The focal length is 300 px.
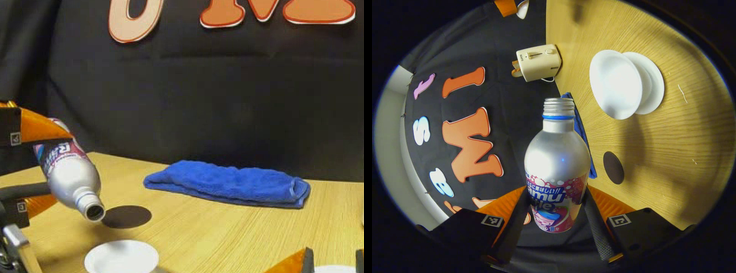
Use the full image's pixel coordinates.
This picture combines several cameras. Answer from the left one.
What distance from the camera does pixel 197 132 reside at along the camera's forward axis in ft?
2.539

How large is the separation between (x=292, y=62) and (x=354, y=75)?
0.139 meters

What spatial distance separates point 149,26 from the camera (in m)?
0.821

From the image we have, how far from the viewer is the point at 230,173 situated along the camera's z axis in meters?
0.675

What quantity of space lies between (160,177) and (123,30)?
54.7 centimetres

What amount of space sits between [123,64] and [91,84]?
0.678 ft

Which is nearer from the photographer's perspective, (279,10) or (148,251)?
(148,251)

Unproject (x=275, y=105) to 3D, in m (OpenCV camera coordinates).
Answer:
(0.206, -0.079, 0.623)

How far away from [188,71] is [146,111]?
20.1 cm

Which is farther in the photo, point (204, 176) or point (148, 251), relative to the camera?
point (204, 176)

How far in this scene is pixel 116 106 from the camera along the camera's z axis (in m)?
0.958

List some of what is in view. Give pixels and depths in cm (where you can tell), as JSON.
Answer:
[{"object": "dark round coaster", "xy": [126, 214], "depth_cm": 55.3}, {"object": "folded blue towel", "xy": [228, 184], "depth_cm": 61.0}, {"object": "bottle", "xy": [68, 176]}, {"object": "open white teacup", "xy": [120, 261], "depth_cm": 29.2}]

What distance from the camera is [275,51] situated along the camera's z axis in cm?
59.1

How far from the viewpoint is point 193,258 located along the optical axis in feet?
1.257

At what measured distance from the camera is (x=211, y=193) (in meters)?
0.591

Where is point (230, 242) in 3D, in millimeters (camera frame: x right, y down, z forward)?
(60, 180, 419)

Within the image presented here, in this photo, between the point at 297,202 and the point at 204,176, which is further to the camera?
the point at 204,176

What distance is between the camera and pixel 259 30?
0.604 meters
